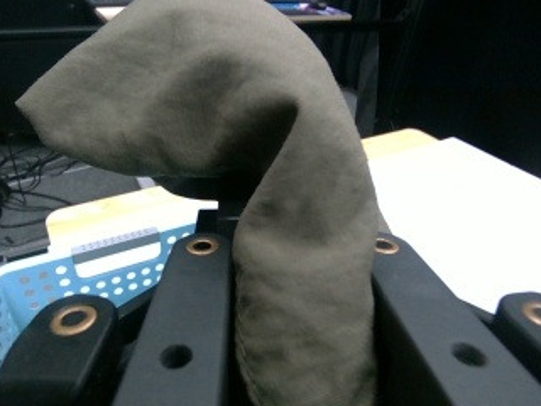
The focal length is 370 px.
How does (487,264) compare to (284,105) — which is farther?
(487,264)

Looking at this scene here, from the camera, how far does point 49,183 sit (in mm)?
1639

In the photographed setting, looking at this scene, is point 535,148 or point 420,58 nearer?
point 535,148

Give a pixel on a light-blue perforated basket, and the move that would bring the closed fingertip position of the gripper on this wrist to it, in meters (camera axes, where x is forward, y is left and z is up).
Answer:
[53,271], offset (0.199, 0.195, -0.059)

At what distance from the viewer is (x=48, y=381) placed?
0.154ft

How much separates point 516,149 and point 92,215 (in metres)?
1.423

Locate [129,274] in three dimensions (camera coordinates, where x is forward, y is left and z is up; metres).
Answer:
(0.356, 0.141, -0.072)

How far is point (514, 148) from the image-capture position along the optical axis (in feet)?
4.460

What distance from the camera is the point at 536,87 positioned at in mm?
1270

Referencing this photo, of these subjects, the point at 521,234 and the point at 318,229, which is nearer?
the point at 318,229

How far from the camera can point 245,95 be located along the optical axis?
7.4cm

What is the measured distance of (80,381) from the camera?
47 mm

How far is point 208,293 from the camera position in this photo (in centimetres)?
6.5

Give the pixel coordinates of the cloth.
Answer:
(266,170)

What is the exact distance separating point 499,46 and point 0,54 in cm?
202.1

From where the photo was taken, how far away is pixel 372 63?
1.722 meters

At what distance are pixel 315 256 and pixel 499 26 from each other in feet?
5.369

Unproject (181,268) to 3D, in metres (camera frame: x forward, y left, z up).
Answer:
(0.071, 0.018, -0.013)
